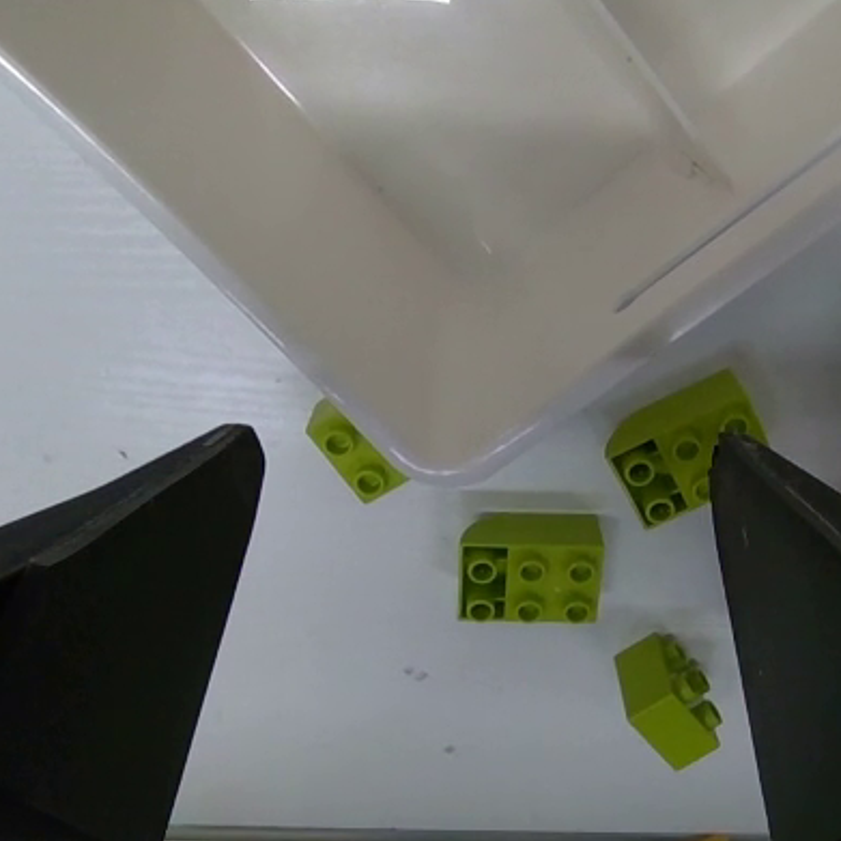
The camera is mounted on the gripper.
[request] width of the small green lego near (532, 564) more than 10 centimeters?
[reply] No
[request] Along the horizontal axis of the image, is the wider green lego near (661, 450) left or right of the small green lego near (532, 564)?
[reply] right
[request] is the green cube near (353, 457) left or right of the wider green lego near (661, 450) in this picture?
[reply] left
